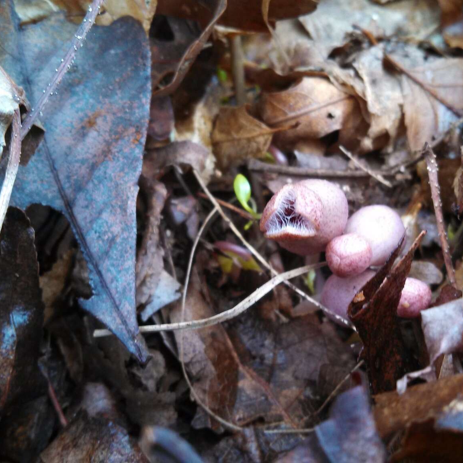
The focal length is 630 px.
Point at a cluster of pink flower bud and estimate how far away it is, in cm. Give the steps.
Pixel: (341, 240)
Edges: (275, 194), (428, 305)
Apparent size = sqrt((428 - 275)^2 + (305 - 194)^2) = 189 px
Physical size ≈ 3.5 cm
Depth = focal length * physical size / apparent size = 630 * 3.5 / 189 = 11.7 cm
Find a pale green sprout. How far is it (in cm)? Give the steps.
Pixel: (245, 197)
Edges: (238, 174), (253, 222)
Apparent size = sqrt((253 - 238)^2 + (222 - 174)^2) = 50 px
Physical size ≈ 1.1 cm
Depth = focal length * physical size / apparent size = 630 * 1.1 / 50 = 13.9 cm
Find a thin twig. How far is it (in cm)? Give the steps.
Pixel: (225, 313)
Edges: (95, 336), (324, 263)
Apparent size = sqrt((324 - 95)^2 + (336 - 263)^2) = 240 px
Physical size ≈ 4.5 cm
Depth = focal length * physical size / apparent size = 630 * 4.5 / 240 = 11.8 cm
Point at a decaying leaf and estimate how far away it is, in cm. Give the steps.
Pixel: (91, 154)
Edges: (70, 23), (140, 359)
Apparent size = sqrt((140 - 70)^2 + (359 - 23)^2) = 343 px
Physical size ≈ 6.6 cm
Depth = focal length * physical size / apparent size = 630 * 6.6 / 343 = 12.1 cm
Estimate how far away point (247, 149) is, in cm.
14.7
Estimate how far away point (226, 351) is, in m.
0.127
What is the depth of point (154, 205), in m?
0.130
